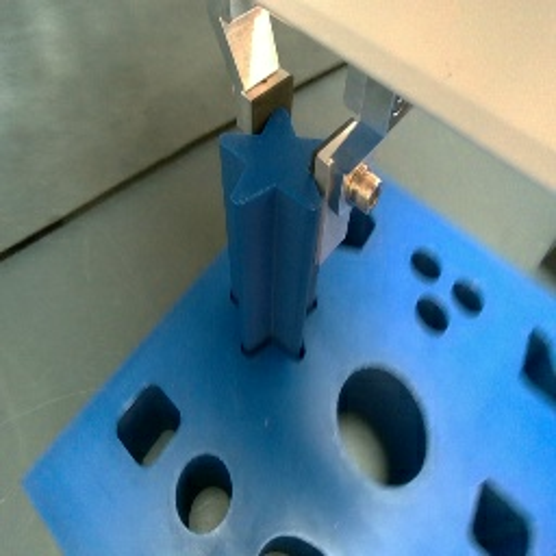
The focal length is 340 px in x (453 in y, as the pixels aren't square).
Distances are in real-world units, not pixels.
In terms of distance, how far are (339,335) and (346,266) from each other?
0.036 m

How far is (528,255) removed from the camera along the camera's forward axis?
0.283 metres

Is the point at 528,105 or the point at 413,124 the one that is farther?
the point at 413,124

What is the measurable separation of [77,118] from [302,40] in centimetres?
23.2

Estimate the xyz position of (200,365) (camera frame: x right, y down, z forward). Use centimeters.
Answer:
(-3.4, 3.1, 16.3)

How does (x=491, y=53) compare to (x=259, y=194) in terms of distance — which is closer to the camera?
(x=491, y=53)

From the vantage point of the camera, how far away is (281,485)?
0.462ft

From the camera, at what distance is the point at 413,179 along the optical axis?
0.316 metres

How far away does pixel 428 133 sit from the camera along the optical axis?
1.156 ft

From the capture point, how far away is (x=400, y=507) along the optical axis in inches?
5.54

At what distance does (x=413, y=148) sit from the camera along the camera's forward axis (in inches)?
13.32

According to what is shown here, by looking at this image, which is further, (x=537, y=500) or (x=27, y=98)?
(x=27, y=98)

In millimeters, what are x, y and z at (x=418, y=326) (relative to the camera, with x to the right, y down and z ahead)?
(79, 19, 182)

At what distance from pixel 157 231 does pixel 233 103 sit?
0.127 m

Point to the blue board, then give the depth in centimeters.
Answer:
[283, 426], 15.2 centimeters

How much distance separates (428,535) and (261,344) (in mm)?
93

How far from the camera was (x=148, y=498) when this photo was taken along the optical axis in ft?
0.443

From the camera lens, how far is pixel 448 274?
200 millimetres
